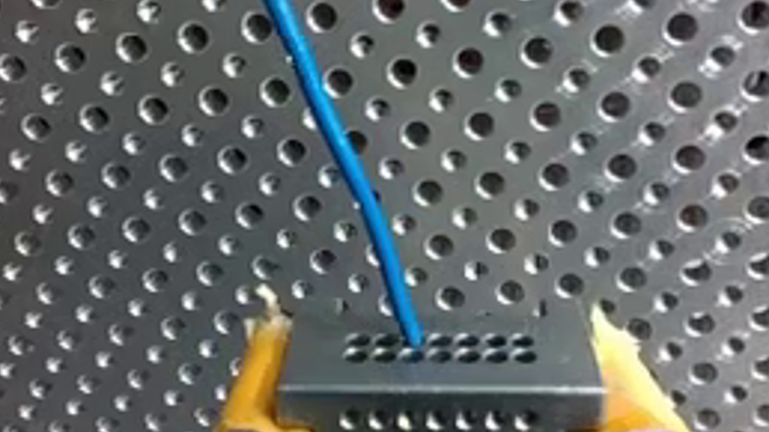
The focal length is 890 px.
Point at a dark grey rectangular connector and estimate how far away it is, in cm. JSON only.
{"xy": [496, 388], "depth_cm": 11.2}
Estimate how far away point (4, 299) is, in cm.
32.6
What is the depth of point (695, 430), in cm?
31.8
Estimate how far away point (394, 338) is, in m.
0.12
